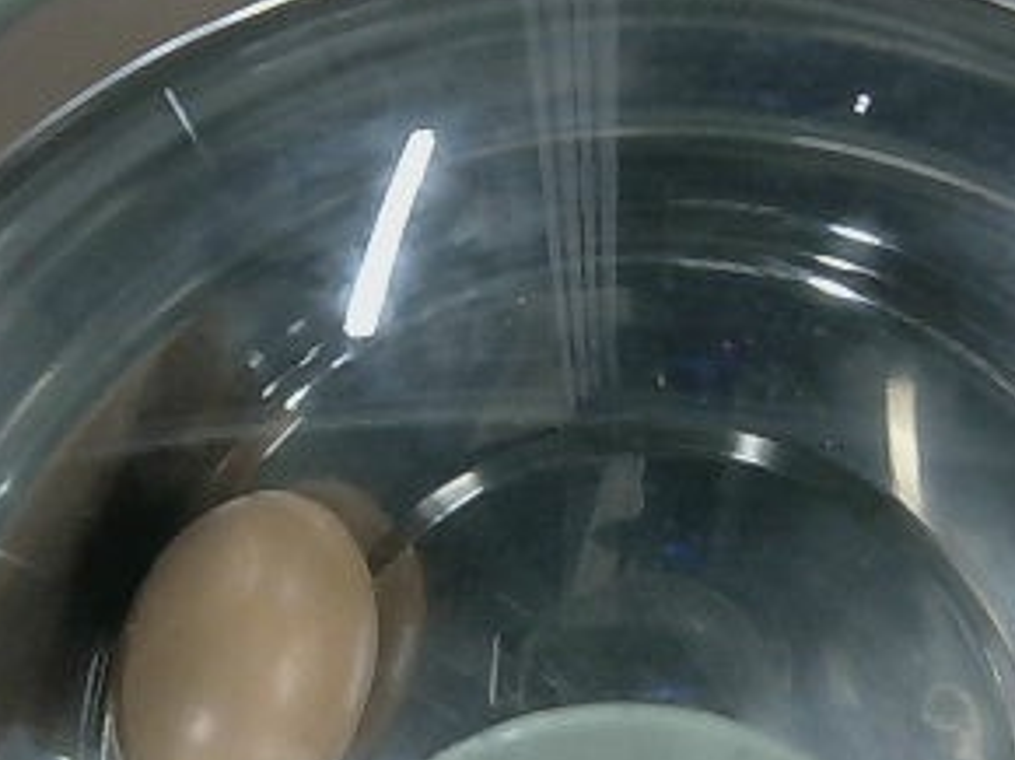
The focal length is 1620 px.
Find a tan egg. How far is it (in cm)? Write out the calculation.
Pixel: (246, 653)
Edge pixels: (120, 665), (372, 665)
Size in the image = 372 − 120 = 252 px
Actual size ≈ 4.1 cm
Distance = focal length × actual size ÷ size in the image = 1620 × 4.1 ÷ 252 = 26.4 cm
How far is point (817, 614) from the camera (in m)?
0.281
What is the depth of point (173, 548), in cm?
26.5
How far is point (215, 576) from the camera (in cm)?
26.2
